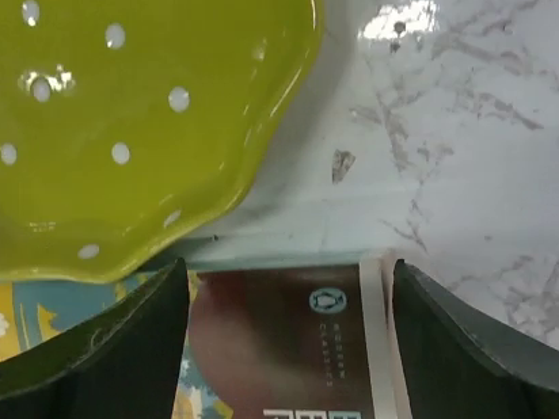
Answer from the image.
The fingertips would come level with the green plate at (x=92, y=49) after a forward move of 7 cm.
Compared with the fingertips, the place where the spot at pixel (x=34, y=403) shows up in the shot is lower.
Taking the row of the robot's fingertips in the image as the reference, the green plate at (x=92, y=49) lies above it.
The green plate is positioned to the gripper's left.
